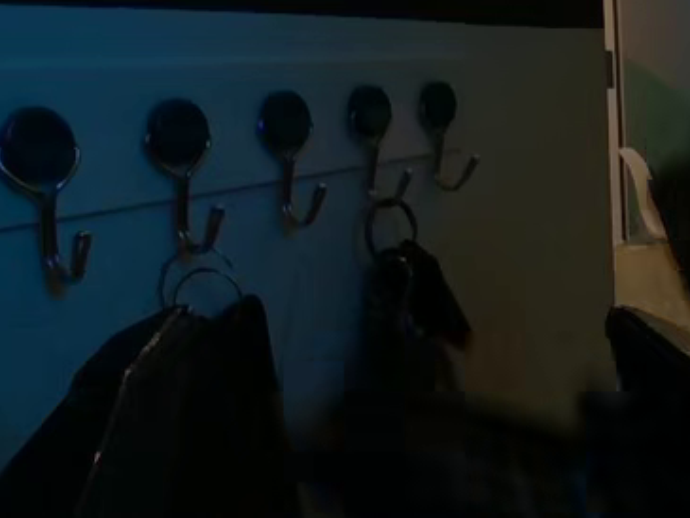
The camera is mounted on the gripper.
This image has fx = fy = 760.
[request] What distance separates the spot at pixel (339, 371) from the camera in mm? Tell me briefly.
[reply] The depth of the spot at pixel (339, 371) is 263 mm.
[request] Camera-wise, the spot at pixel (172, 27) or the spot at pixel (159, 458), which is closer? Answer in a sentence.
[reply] Comparing the spot at pixel (172, 27) and the spot at pixel (159, 458), the smaller distance from the camera belongs to the spot at pixel (159, 458).
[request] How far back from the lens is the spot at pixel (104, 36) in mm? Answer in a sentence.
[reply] From the look of it, the spot at pixel (104, 36) is 185 mm from the camera.
